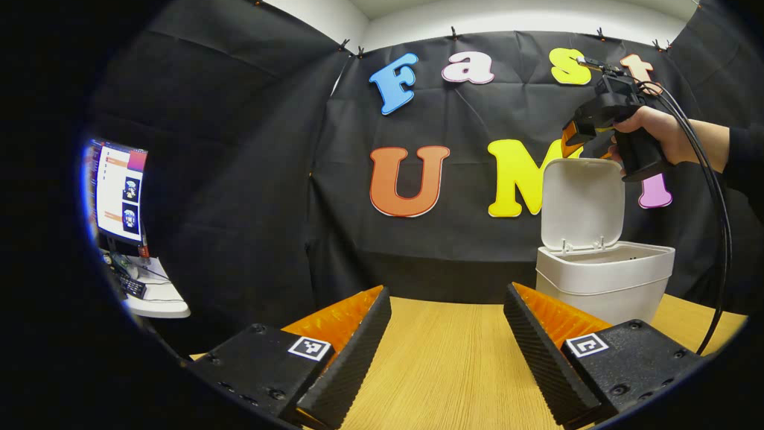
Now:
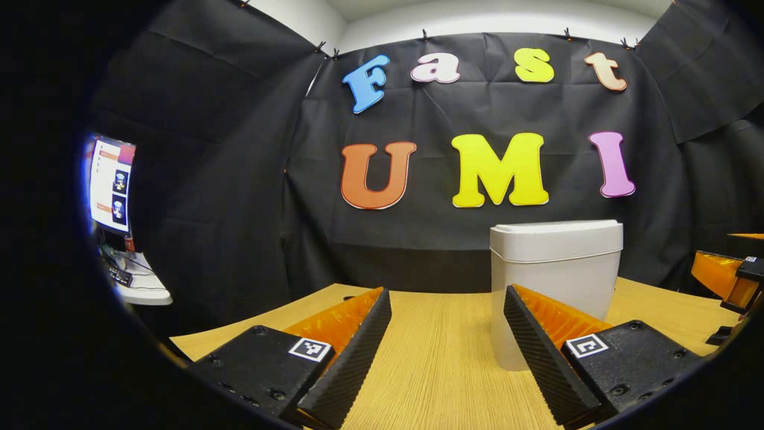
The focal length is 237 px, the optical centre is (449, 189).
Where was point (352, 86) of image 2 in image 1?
[380, 86]
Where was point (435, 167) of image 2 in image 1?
[470, 173]
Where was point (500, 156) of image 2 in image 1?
[539, 163]
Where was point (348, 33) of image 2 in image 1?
[372, 30]
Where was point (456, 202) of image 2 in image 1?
[491, 211]
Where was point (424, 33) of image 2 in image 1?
[453, 31]
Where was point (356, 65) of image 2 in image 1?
[383, 64]
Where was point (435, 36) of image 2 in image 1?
[464, 34]
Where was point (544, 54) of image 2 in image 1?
[579, 54]
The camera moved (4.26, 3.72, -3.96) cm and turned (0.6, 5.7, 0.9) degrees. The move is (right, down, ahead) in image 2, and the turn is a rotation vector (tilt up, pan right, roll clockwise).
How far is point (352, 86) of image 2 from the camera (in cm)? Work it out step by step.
Same point in image 1: (380, 86)
Lens distortion: too large to triangulate
Depth: about 91.0 cm
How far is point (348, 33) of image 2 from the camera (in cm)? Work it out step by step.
Same point in image 1: (372, 30)
Lens distortion: too large to triangulate
Depth: about 122.8 cm
